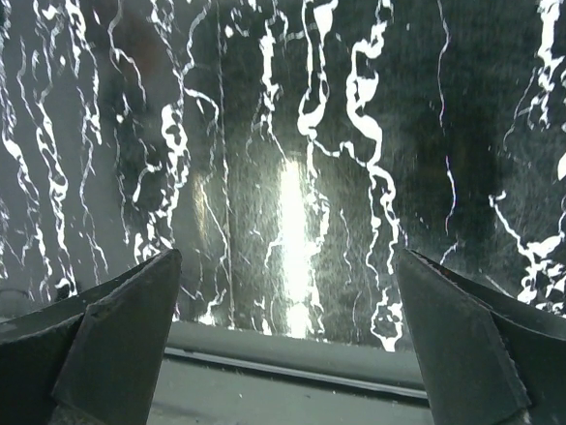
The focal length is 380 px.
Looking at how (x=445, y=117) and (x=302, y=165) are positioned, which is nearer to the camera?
(x=445, y=117)

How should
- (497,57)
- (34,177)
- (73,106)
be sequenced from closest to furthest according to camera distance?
(497,57) < (73,106) < (34,177)

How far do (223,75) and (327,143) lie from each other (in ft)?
0.351

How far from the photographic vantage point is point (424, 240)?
0.273 metres

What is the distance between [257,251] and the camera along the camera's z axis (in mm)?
326

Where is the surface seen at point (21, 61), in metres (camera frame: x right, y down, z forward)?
(-0.274, -0.159, 0.399)

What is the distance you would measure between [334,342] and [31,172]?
368 mm

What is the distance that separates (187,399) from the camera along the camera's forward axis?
1.238ft

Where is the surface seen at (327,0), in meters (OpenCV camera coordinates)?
(0.033, -0.155, 0.274)

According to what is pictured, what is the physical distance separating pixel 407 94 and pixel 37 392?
10.32 inches

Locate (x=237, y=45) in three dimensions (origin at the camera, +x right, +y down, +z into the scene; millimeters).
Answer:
(-37, -135, 306)

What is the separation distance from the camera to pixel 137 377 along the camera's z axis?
0.360 feet

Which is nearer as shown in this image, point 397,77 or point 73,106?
point 397,77

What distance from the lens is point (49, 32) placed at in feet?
1.244

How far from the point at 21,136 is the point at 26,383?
0.441 m

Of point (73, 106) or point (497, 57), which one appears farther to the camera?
point (73, 106)

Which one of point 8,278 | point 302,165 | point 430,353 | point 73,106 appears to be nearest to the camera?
point 430,353

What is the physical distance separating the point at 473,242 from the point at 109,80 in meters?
0.346

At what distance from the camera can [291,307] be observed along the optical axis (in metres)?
0.322

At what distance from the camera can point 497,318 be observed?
0.261 feet

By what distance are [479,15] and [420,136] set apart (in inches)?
3.30

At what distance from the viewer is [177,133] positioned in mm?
339

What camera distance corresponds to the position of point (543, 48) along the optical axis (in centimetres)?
22.9
